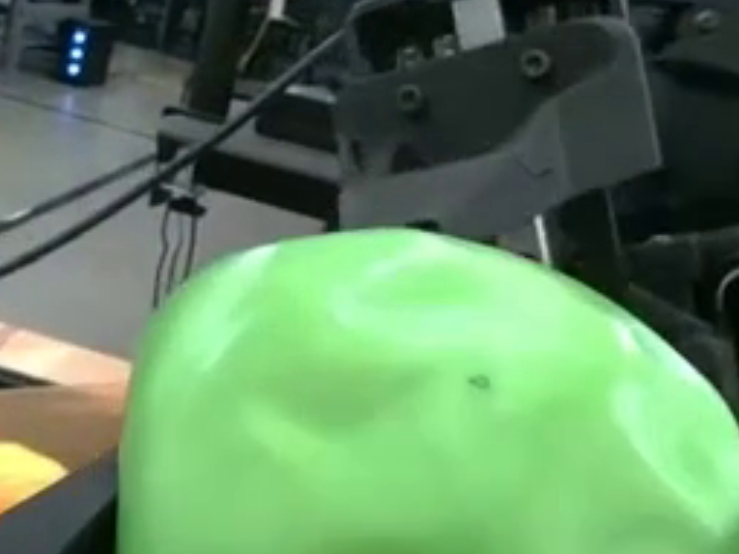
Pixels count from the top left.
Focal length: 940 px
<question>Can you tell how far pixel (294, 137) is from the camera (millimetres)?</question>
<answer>1016</answer>
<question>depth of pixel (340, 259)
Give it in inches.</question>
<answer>3.6</answer>
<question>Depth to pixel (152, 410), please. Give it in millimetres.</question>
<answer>84</answer>
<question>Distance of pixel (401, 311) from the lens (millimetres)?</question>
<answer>86</answer>
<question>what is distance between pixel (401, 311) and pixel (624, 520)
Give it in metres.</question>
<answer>0.026</answer>
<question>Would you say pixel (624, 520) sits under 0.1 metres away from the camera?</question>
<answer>yes</answer>
